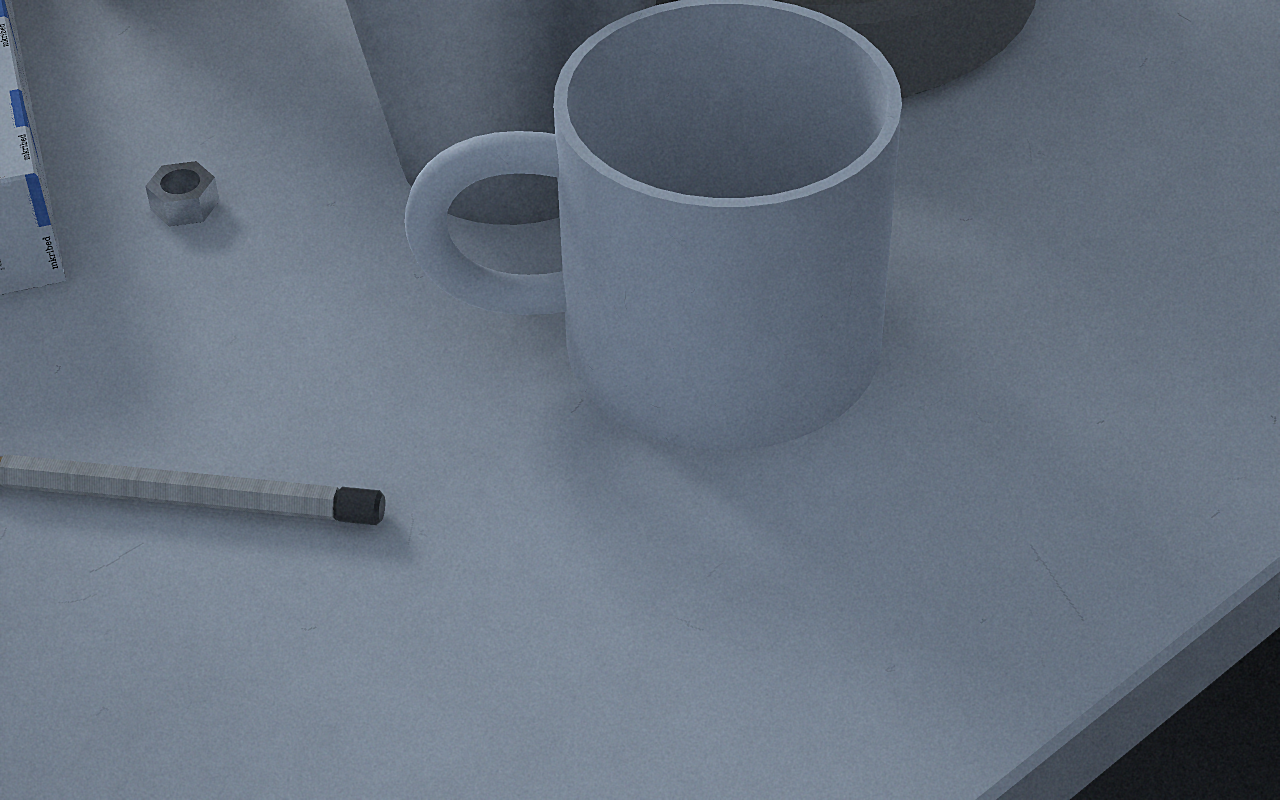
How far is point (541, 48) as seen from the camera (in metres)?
0.533

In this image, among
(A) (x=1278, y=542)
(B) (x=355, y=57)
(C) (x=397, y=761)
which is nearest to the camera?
(C) (x=397, y=761)

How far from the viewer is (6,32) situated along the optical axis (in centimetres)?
58.8

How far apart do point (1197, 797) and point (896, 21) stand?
93.2 cm

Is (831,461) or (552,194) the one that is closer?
(831,461)

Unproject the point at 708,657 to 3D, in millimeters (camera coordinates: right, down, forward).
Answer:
(15, 56, 479)

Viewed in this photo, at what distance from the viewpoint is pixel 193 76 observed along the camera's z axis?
63.4 centimetres

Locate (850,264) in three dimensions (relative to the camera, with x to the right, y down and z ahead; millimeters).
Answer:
(48, -31, 496)

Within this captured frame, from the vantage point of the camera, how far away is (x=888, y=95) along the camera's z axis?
49.8 centimetres

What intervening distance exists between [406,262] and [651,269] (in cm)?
10.7

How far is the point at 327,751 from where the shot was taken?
0.462 meters

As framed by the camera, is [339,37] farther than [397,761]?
Yes

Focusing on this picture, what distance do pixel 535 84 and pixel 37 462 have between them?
0.496 ft

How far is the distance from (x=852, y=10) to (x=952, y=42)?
3.4 centimetres

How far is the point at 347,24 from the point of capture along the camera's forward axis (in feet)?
2.136

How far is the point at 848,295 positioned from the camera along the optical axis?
0.503m

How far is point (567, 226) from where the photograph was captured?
1.668 feet
